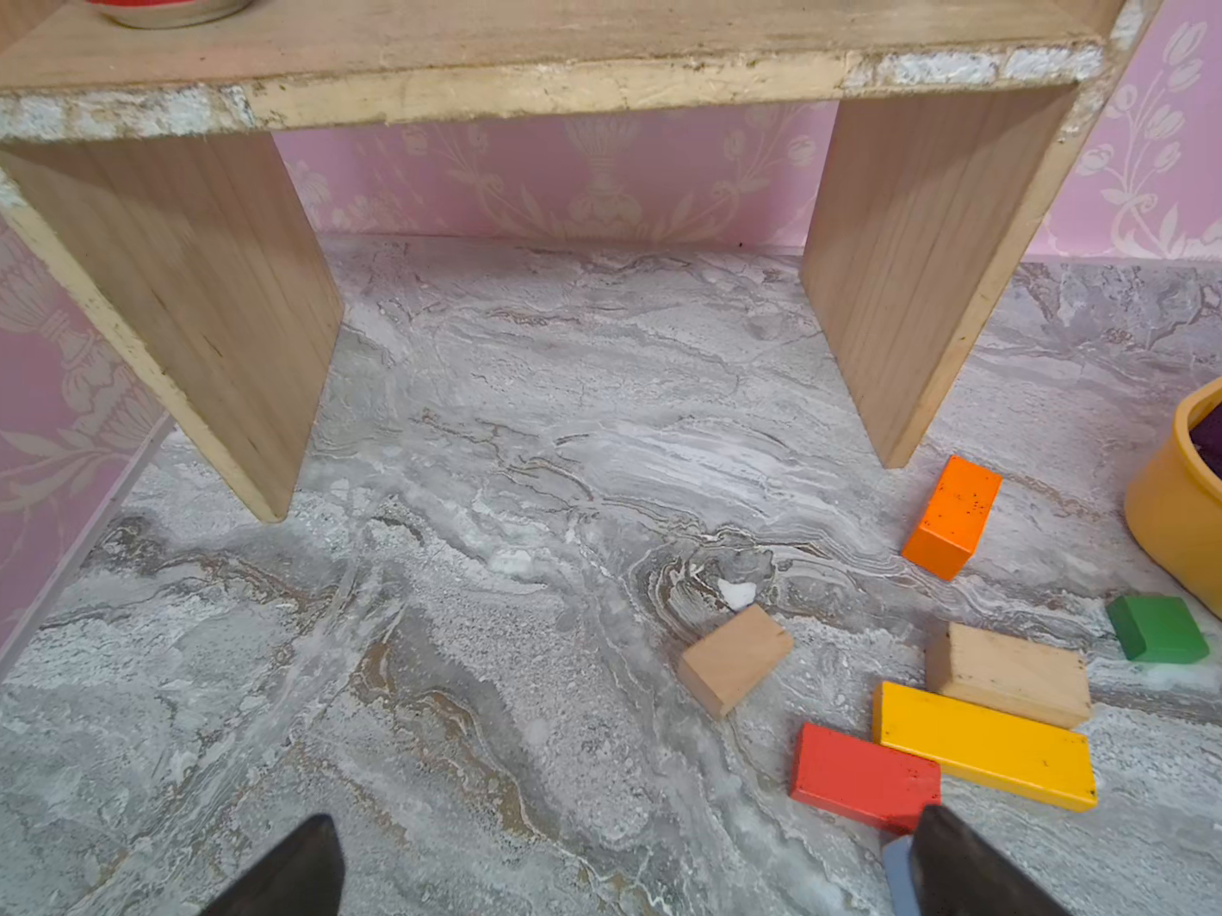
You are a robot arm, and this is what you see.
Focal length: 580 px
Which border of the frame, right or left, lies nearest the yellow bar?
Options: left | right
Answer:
right
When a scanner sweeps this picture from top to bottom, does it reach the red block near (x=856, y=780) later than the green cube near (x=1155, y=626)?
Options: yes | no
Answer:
yes
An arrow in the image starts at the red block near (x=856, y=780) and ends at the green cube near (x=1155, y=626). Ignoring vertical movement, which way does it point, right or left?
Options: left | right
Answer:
right
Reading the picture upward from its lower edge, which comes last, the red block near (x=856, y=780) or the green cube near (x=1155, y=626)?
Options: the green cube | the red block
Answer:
the green cube
